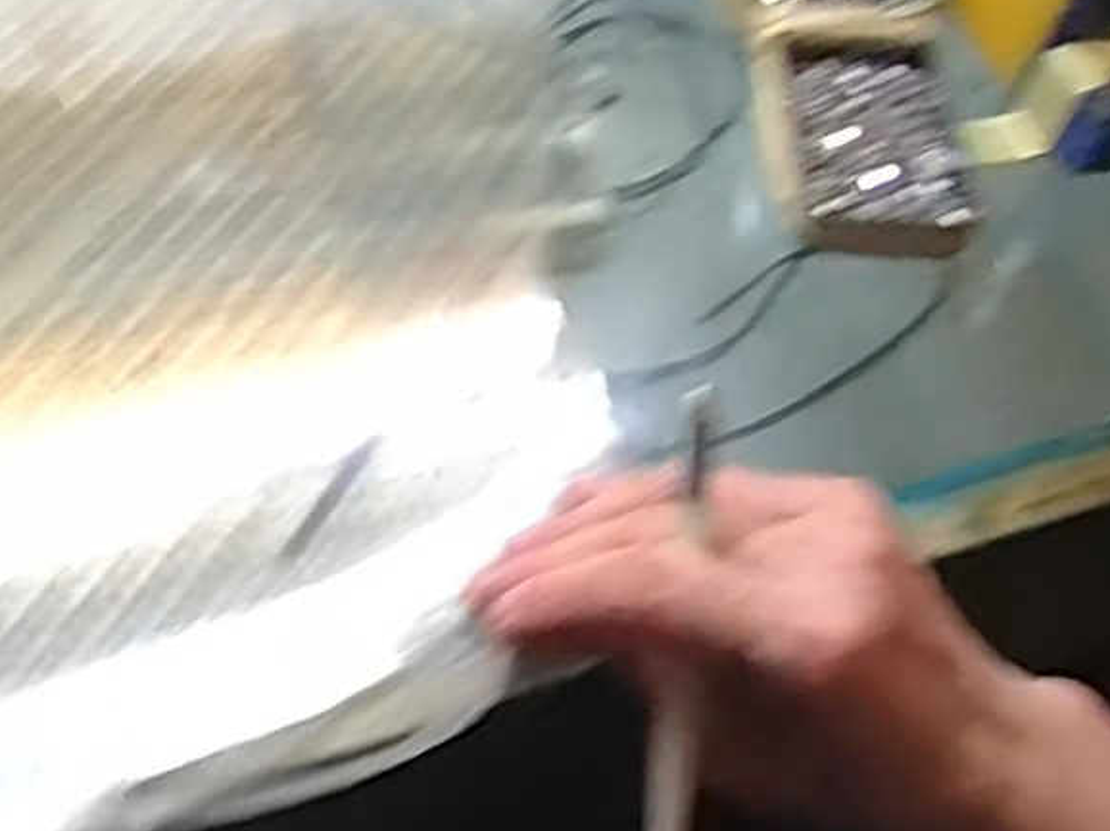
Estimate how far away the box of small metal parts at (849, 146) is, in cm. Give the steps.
Endpoints: (757, 149), (965, 150)
Real span: about 6.9 cm
Span in the image = sqrt((965 - 757)^2 + (150 - 149)^2) = 208 px
Focal length: about 1360 px
Depth = focal length * real span / span in the image = 1360 * 6.9 / 208 = 45.1 cm
